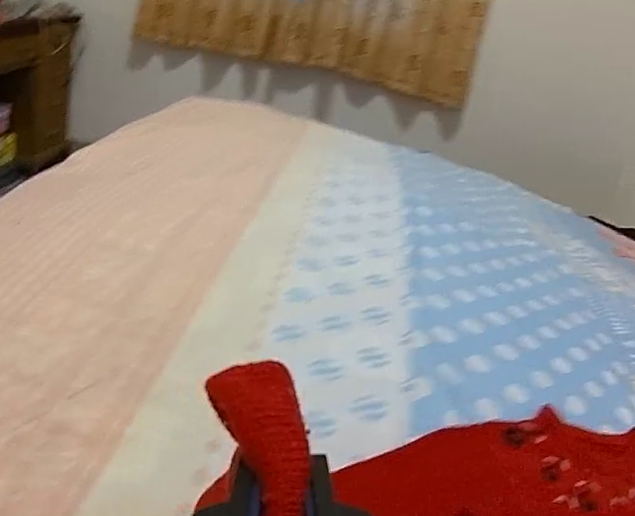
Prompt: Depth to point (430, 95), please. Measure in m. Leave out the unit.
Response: 2.00

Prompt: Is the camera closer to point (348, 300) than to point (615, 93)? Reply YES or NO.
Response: YES

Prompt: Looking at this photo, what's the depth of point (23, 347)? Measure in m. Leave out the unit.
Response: 0.34

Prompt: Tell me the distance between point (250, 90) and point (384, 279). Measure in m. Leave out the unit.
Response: 1.73

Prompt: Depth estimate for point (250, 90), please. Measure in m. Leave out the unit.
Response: 2.09

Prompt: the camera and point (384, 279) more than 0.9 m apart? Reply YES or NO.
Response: NO

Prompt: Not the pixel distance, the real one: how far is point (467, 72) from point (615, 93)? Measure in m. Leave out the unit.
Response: 0.78

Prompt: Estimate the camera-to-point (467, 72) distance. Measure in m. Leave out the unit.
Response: 1.93

